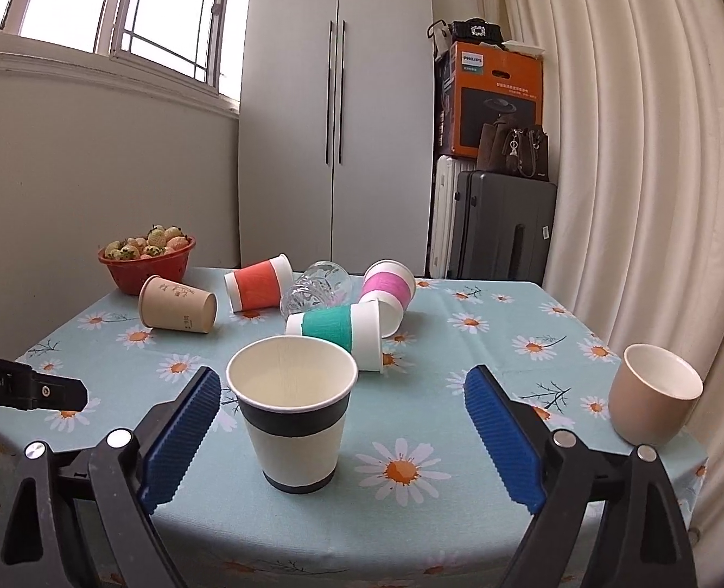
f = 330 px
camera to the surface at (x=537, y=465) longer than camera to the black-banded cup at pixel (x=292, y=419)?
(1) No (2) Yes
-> (1) No
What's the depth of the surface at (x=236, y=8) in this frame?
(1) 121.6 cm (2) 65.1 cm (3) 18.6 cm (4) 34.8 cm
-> (1) 121.6 cm
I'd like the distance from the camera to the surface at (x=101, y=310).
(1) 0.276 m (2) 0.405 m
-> (2) 0.405 m
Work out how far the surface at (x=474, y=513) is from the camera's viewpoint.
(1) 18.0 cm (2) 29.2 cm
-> (1) 18.0 cm
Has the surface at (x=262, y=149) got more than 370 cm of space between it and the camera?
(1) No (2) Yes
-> (1) No
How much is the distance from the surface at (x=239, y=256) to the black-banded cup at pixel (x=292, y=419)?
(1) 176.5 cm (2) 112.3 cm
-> (1) 176.5 cm
